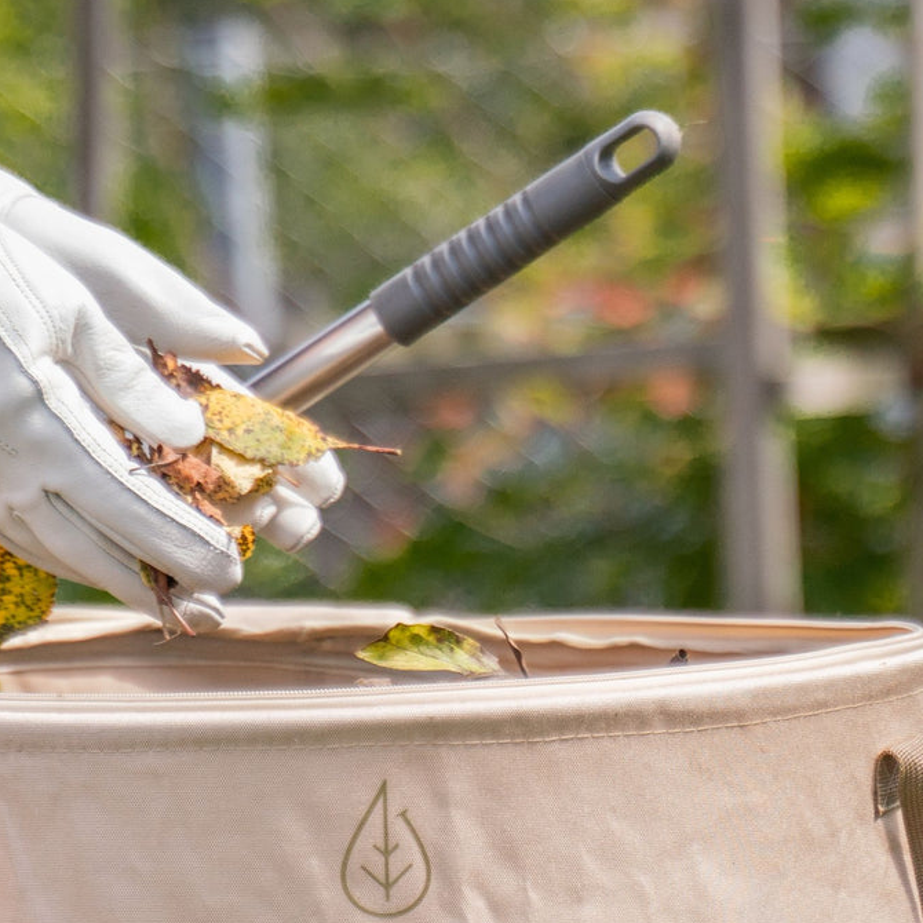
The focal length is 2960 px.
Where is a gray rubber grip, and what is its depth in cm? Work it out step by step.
Position in the image: (520, 227)
Edge pixels: (382, 325), (672, 124)
Apparent size = √((672 - 382)² + (325 - 124)²) = 353 px
Actual size ≈ 14.1 cm
Distance from the camera = focal length · actual size / apparent size = 2960 · 14.1 / 353 = 118.2 cm
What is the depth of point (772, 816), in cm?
103.1
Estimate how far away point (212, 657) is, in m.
1.332
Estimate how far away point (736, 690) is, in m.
1.018
